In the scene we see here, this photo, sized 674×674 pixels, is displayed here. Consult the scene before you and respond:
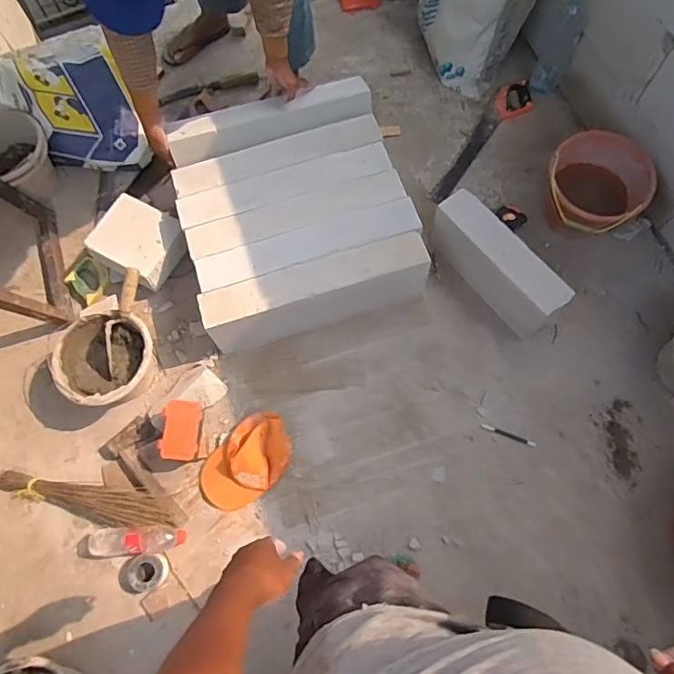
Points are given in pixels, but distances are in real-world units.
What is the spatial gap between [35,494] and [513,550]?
1.249 metres

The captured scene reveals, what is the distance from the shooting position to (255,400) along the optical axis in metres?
1.453

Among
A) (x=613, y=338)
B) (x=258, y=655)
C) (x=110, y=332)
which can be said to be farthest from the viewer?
(x=613, y=338)

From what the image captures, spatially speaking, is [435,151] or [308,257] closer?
[308,257]

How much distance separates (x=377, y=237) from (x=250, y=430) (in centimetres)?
61.5

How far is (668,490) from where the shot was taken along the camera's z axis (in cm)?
136.3

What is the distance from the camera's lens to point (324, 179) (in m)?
1.477

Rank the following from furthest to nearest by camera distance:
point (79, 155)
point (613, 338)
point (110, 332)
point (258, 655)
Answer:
point (79, 155)
point (613, 338)
point (110, 332)
point (258, 655)

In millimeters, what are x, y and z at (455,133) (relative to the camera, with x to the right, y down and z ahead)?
(404, -692, 1763)

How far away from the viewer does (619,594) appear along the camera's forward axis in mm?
1270

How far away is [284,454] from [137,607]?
509 mm

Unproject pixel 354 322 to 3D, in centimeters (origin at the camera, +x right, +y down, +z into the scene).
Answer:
(5.1, -4.1, 149.6)

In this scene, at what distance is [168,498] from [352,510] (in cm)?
47.3

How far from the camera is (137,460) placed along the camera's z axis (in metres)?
1.363

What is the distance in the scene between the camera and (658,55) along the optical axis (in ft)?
4.628

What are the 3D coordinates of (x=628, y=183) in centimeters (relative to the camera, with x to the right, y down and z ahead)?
(87.2, -45.9, 154.8)

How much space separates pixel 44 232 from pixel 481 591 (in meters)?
1.627

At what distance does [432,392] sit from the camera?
1451 mm

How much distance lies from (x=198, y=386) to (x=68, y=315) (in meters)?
0.470

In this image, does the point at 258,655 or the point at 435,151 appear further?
the point at 435,151

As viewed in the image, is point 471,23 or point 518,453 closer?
point 518,453

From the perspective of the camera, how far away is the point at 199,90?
5.841 feet

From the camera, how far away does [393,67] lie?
6.235ft
